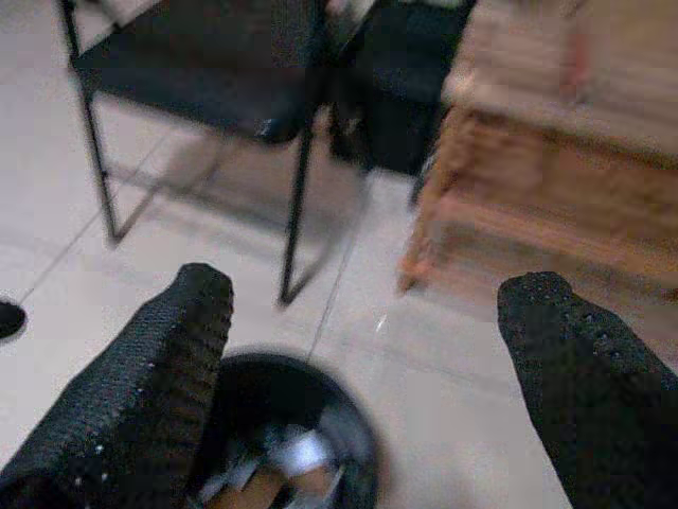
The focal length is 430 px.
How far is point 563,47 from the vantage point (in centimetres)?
52.1

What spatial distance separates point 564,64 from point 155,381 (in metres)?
0.569

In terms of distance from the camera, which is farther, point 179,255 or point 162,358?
point 179,255

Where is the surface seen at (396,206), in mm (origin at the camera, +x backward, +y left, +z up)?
(-937, -128, 95)

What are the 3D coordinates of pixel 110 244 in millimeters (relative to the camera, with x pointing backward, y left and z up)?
(-870, 462, 11)

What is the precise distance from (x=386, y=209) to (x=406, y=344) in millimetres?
302

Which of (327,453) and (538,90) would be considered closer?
(538,90)

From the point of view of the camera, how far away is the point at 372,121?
90.0cm

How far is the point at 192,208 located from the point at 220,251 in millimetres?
136

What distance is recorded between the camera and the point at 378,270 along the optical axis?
0.854 meters

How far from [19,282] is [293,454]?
2.073 ft

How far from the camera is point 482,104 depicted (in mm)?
466

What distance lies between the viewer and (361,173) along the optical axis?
38.41 inches

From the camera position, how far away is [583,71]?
45.5 centimetres

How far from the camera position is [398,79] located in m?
0.834

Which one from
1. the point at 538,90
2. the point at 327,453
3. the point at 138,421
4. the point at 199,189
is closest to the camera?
the point at 138,421

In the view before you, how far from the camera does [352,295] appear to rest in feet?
2.712

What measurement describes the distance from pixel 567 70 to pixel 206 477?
676 millimetres

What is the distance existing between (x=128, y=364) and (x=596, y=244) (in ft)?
2.137

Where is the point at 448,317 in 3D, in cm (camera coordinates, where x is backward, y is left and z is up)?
(-80.9, -20.8, -12.7)

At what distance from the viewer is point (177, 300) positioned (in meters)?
0.079

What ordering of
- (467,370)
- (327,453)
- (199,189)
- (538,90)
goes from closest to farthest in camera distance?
(538,90) → (327,453) → (467,370) → (199,189)

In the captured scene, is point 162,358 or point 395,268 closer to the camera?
point 162,358
